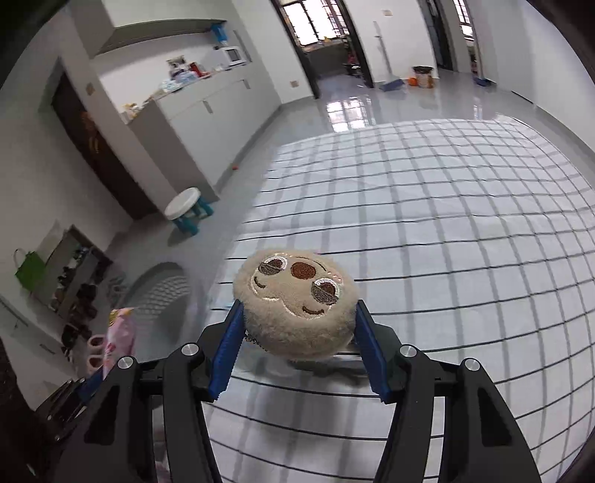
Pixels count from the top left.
**Would you say point (296, 423) sits under 3 in away from the camera? (yes/no)**
No.

**Would you say point (169, 367) sits under 4.5 in away from the camera? (yes/no)**
Yes.

**Would you say point (312, 432) sits under 10 in away from the camera? (yes/no)**
Yes.

**Would you say point (222, 249) sits under 70 in away from the camera? (yes/no)**
Yes.

**Would you say point (222, 137) sits under 140 in away from the camera? (yes/no)**
Yes.

**Would you say point (380, 142) sits under 10 in away from the camera? (yes/no)**
No.

**Could you estimate how far point (463, 229) is from the camera? Roughly is fine.**
Looks like 9 in.

